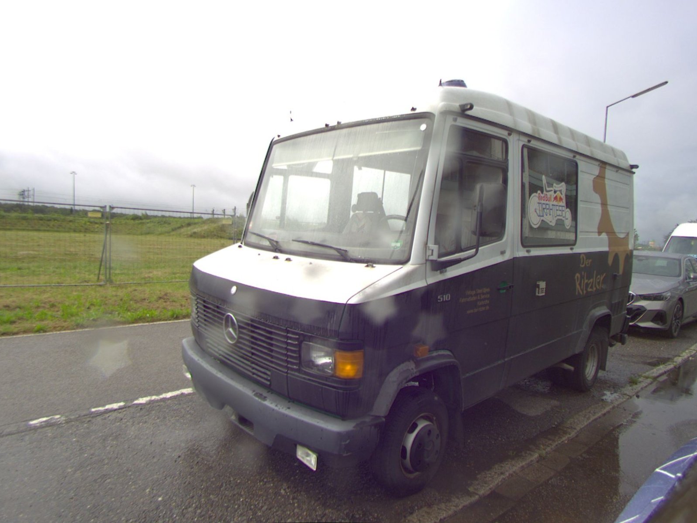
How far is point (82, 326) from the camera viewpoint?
5907mm

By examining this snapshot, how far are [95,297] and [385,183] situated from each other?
6.16 metres

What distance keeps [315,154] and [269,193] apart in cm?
66

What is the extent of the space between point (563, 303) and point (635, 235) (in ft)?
7.46

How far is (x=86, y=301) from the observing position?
741 cm

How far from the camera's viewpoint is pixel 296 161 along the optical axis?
3.68 m

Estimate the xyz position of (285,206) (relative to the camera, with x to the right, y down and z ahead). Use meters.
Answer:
(-0.62, -0.52, 4.22)

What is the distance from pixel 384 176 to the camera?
5.16 metres

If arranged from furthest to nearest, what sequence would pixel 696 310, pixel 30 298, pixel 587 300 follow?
pixel 696 310 > pixel 30 298 > pixel 587 300

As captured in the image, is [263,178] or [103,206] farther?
[103,206]

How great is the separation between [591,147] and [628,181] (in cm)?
118

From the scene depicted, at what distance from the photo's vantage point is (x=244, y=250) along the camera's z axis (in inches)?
154

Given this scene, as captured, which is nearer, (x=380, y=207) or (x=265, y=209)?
(x=265, y=209)

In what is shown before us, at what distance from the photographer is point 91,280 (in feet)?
36.0

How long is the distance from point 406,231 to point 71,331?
16.9ft

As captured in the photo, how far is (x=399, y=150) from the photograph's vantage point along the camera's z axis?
2.86 m

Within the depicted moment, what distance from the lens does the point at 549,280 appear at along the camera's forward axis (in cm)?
373

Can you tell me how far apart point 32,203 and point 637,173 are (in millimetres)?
11236

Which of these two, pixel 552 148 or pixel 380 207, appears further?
pixel 380 207

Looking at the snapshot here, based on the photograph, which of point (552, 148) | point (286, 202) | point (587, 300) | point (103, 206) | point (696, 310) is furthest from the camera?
point (103, 206)

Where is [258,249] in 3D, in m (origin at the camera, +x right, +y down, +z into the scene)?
(-0.72, -0.09, 3.44)

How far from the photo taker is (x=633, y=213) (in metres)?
5.52

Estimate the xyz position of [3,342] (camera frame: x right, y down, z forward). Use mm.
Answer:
(-4159, 940, 4985)
